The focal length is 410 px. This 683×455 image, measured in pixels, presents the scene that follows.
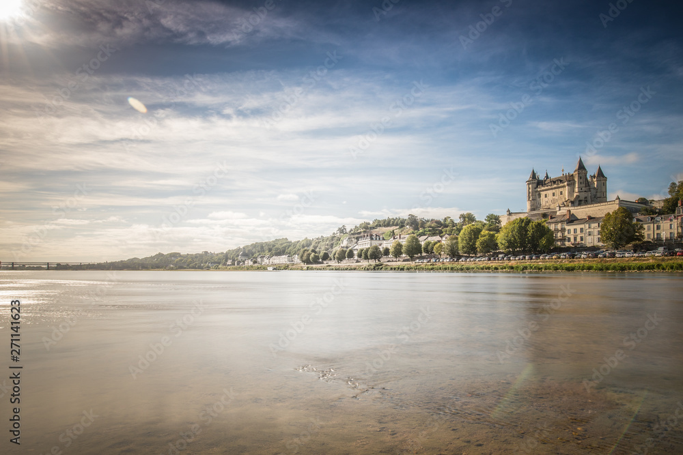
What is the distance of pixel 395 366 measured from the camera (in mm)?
9273

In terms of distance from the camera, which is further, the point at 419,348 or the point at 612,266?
the point at 612,266

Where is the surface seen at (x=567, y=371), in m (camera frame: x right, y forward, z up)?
(4.83, 8.70, -3.08)

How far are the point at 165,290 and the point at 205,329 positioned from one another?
90.5 ft

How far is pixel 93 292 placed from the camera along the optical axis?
34.2 meters

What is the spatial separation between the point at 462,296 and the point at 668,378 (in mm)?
20216

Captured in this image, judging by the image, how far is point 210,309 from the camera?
22094 millimetres

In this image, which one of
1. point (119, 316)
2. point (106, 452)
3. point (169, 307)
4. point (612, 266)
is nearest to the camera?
point (106, 452)

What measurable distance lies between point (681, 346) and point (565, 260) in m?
75.1

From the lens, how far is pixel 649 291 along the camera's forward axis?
28.2 metres

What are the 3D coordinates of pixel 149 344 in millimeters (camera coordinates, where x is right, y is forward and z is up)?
(-5709, 12141, -3501)

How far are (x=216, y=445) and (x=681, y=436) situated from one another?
6169 mm

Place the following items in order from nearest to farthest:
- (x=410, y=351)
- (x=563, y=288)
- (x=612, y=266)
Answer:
(x=410, y=351) < (x=563, y=288) < (x=612, y=266)

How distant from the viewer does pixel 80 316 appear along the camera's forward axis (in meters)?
18.4

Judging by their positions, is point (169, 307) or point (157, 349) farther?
point (169, 307)

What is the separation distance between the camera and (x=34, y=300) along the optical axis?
1038 inches

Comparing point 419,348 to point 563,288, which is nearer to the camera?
point 419,348

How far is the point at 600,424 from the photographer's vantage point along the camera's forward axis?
227 inches

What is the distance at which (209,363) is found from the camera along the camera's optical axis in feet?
32.2

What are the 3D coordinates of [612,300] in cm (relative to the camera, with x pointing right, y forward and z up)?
(1540, 2317, -416)

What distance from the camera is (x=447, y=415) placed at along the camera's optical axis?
6180 millimetres

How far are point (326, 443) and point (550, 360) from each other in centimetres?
673

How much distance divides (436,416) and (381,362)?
3636 millimetres
